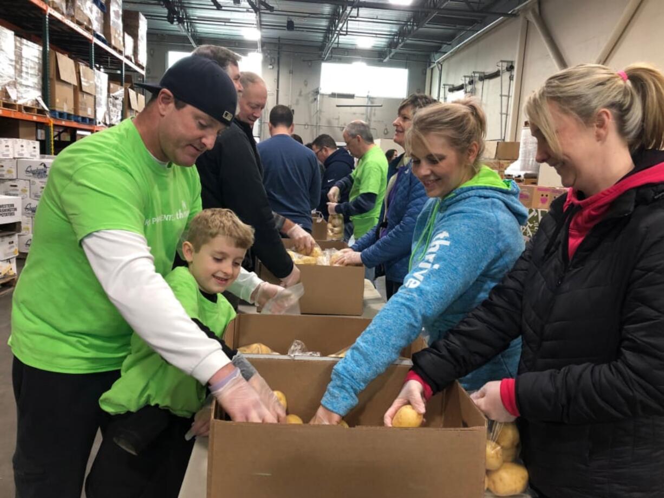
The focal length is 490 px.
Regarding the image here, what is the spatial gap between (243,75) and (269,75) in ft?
38.7

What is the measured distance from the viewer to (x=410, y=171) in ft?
7.70

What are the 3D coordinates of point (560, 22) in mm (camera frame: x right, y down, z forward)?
(3726, -3695, 7953)

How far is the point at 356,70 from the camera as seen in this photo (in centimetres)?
1389

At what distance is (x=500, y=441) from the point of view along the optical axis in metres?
1.03

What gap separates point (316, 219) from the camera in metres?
4.56

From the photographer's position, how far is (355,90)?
13.9 meters

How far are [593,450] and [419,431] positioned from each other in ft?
1.22

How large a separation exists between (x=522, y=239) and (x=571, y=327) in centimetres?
39

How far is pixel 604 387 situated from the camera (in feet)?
2.79

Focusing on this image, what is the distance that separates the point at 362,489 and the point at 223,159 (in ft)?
4.86

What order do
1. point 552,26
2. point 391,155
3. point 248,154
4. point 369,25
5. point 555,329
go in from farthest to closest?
point 369,25
point 552,26
point 391,155
point 248,154
point 555,329

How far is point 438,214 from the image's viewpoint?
1358 mm

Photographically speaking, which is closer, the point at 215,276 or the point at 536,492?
the point at 536,492

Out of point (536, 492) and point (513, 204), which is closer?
point (536, 492)

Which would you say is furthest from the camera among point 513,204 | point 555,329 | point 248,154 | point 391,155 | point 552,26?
point 552,26

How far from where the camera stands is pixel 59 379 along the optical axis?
1202 millimetres

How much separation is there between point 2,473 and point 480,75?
11.0 meters

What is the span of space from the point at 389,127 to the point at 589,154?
13.7 m

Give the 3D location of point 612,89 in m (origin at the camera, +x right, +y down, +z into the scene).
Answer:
(0.55, -0.31, 0.95)

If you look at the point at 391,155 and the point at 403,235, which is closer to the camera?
the point at 403,235

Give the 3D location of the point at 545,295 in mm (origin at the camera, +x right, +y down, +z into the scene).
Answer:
(445, 96, 1015)

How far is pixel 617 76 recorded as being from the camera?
97cm
